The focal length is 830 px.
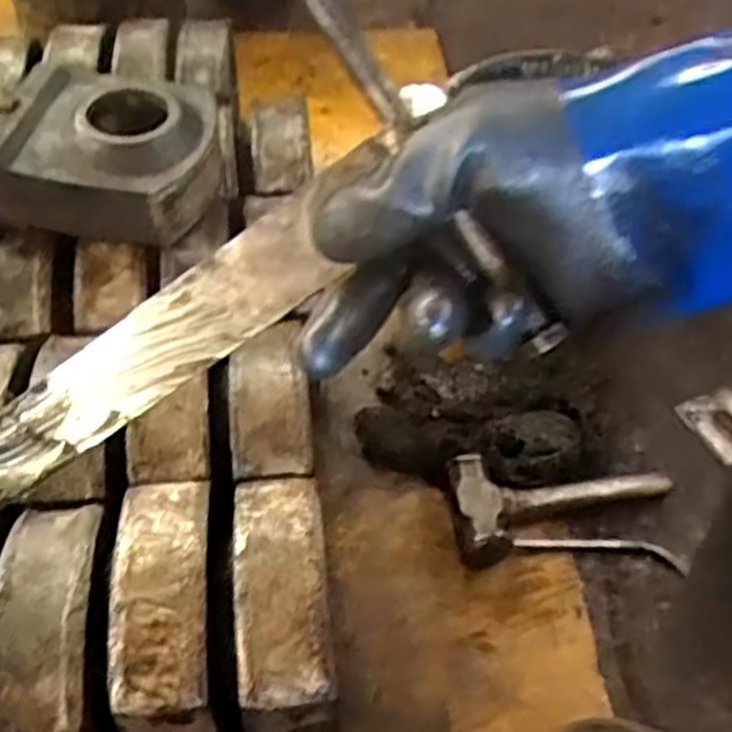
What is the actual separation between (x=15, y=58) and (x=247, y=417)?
0.61 meters

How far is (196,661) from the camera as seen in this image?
1.661ft

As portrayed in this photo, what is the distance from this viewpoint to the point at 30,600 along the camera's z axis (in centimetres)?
51.9

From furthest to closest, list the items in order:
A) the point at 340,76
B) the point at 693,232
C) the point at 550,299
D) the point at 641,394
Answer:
the point at 340,76 → the point at 641,394 → the point at 550,299 → the point at 693,232

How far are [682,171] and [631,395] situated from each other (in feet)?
2.22

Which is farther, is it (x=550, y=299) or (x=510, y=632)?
(x=510, y=632)

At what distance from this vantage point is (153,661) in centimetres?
50.3

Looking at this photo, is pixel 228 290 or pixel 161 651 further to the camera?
pixel 161 651

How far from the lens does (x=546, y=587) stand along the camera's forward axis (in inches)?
29.58

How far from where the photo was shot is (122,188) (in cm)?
69.7

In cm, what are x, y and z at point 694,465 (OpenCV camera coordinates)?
(33.6, 10.2, 85.1)

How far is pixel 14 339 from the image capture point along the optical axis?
2.297 ft

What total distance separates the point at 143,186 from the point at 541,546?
0.48 meters

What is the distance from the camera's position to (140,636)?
0.51 metres

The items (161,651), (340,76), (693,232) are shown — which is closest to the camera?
(693,232)

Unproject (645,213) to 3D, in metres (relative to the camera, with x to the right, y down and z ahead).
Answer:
(0.088, -0.048, 0.265)

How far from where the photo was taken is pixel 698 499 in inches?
32.04

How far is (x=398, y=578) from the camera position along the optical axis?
746 mm

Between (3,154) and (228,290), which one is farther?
(3,154)

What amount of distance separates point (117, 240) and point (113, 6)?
2.147ft

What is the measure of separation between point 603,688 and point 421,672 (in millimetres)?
151

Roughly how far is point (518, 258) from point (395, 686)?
0.49 metres

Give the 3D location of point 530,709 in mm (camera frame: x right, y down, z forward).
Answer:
(133, 279, 671)
